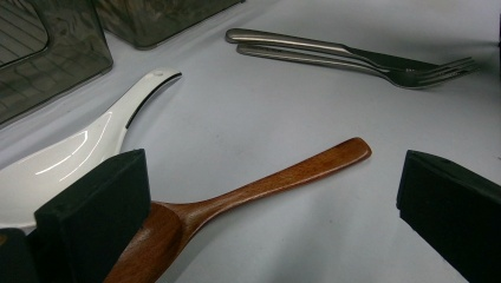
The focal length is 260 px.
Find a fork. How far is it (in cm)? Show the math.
Pixel: (239, 35)
Opposite edges: (226, 33), (433, 69)
Size in pixels = √((433 - 226)² + (69 - 33)²) = 210 px
Actual size ≈ 18.7 cm
Depth = focal length · actual size / size in pixels = 260 · 18.7 / 210 = 23.2 cm
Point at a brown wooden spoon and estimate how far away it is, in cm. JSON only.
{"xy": [174, 221], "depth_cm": 11.4}
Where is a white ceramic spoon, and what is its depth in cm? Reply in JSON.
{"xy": [44, 173], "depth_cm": 12.0}
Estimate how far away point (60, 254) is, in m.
0.05
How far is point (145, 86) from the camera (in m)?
0.16
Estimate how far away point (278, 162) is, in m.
0.15
